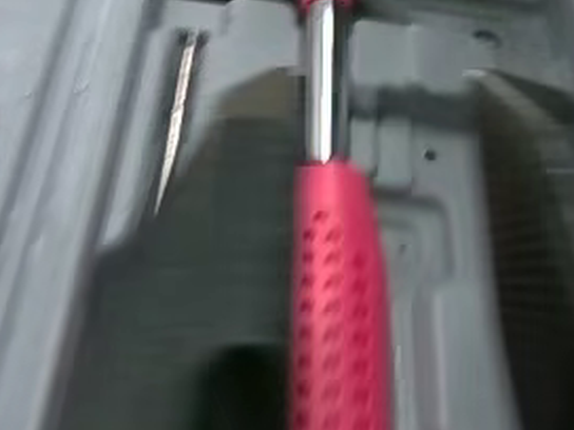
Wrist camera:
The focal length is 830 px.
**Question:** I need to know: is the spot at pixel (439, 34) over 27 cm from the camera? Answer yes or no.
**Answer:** No

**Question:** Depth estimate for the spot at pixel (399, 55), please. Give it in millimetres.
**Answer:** Approx. 184 mm

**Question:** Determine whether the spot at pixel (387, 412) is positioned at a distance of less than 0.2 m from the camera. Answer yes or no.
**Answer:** Yes

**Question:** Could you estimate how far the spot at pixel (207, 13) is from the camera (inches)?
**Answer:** Approx. 7.0 in

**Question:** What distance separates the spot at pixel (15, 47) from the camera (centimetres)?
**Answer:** Approx. 16.1 cm

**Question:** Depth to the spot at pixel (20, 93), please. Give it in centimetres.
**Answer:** Approx. 15.3 cm

